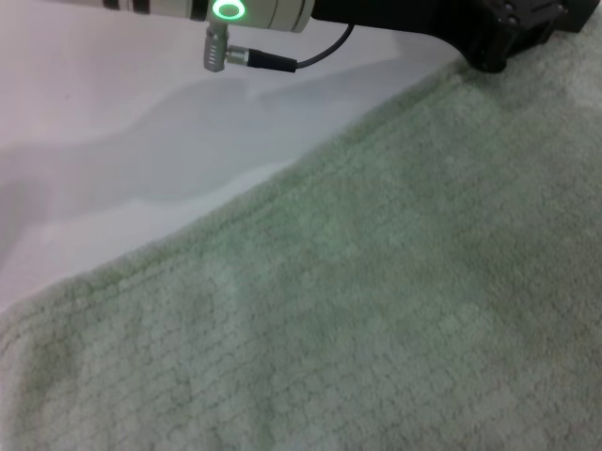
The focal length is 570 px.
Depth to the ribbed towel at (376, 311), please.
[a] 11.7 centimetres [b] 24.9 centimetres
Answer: b
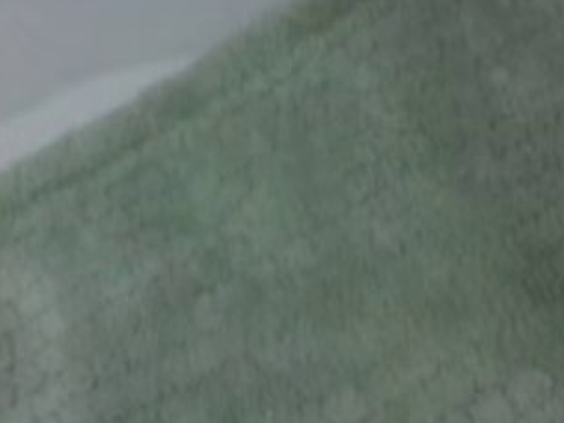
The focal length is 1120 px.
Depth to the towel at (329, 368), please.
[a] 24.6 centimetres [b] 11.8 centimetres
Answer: a
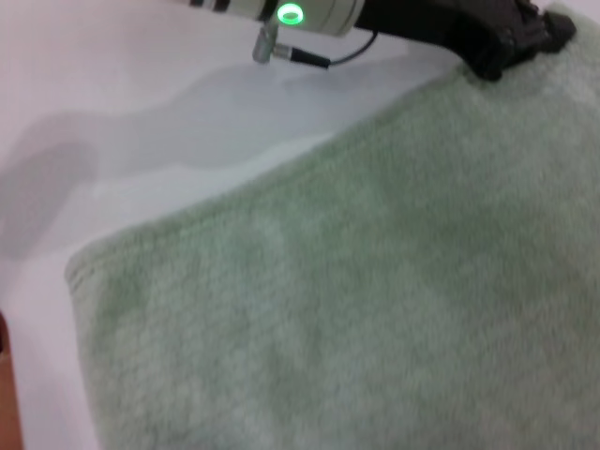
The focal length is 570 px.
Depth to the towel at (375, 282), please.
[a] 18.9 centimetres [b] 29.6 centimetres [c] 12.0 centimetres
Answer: b
